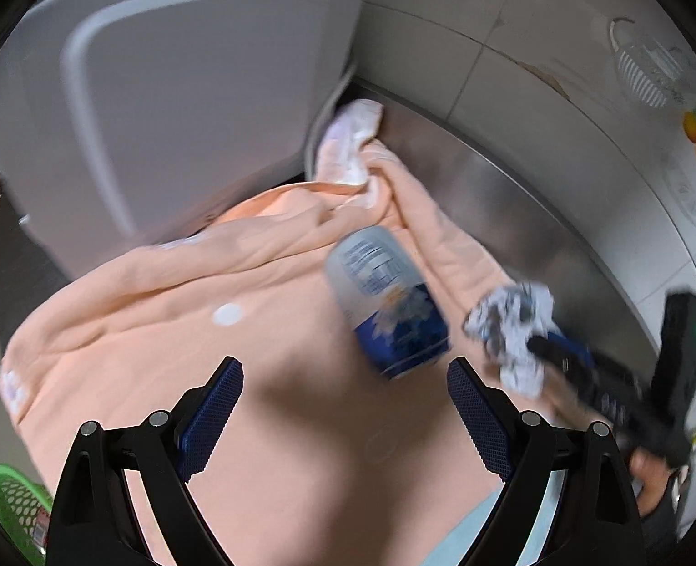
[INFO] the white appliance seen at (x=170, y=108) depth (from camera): 12.3 cm
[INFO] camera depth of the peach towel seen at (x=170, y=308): 19.0 cm
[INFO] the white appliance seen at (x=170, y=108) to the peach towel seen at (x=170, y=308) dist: 14.9 cm
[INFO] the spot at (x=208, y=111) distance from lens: 14.8 cm
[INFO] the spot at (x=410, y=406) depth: 21.0 cm
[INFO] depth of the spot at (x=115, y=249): 15.6 cm
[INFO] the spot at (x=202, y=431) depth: 7.0 cm
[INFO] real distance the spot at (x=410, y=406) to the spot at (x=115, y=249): 26.4 cm
